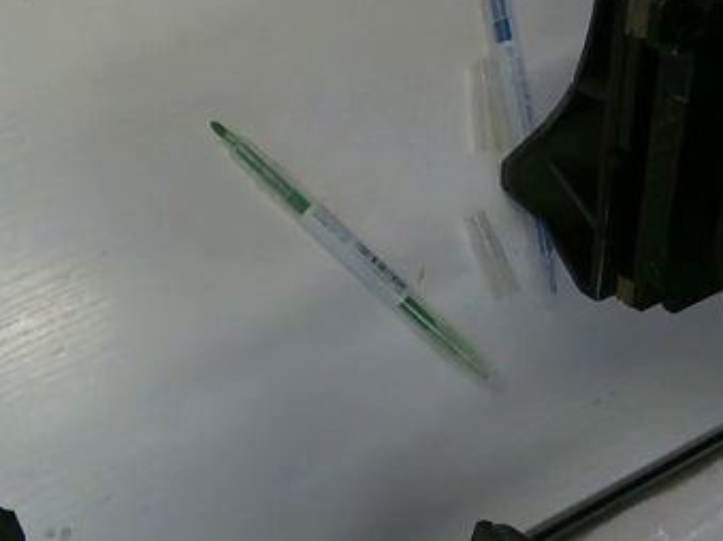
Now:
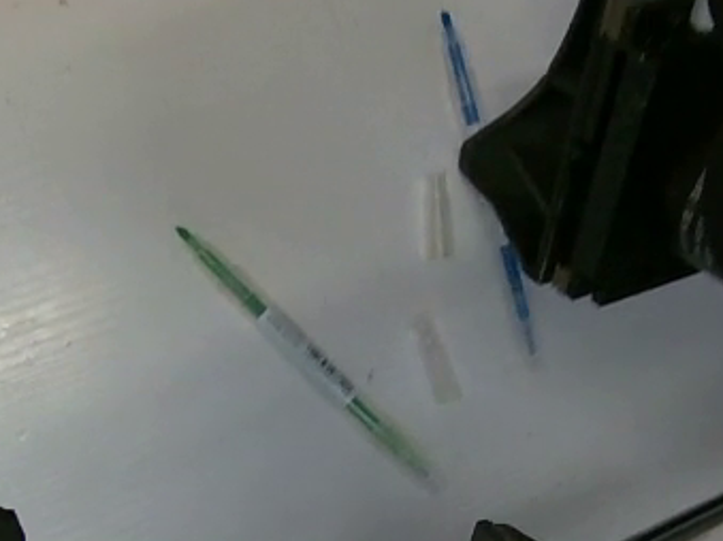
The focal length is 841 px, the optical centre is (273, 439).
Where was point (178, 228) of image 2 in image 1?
[212, 124]
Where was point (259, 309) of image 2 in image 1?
[302, 206]
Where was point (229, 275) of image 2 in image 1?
[269, 172]
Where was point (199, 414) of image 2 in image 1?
[245, 323]
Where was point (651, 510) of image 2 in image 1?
[722, 406]
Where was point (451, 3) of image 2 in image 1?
out of view
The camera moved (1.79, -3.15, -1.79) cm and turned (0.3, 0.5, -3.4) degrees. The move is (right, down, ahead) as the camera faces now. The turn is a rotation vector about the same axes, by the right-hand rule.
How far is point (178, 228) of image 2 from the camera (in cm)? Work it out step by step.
Same point in image 1: (212, 124)
Lens distortion: small
Without the rotation = (212, 124) rotated by (-0.3, -0.5, 3.4) degrees = (223, 126)
Disparity in y = 126 − 228 = -102 px
Pixels from centre = 126 − 439 = -313 px
Depth = (focal length × move down − pixels from centre × move ahead) / disparity = (841 × (-3.15) − (-313) × (-1.79)) / (-102) = (-2649.15 − 560.27) / (-102) = -3209.42 / (-102) = 31.5 cm
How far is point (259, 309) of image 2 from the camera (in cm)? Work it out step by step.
Same point in image 1: (302, 206)
Lens distortion: small
Without the rotation = (302, 206) rotated by (-0.3, -0.5, 3.4) degrees = (308, 213)
Disparity in y = 213 − 309 = -96 px
Pixels from centre = 213 − 439 = -226 px
Depth = (focal length × move down − pixels from centre × move ahead) / disparity = (841 × (-3.15) − (-226) × (-1.79)) / (-96) = (-2649.15 − 404.54) / (-96) = -3053.69 / (-96) = 31.8 cm
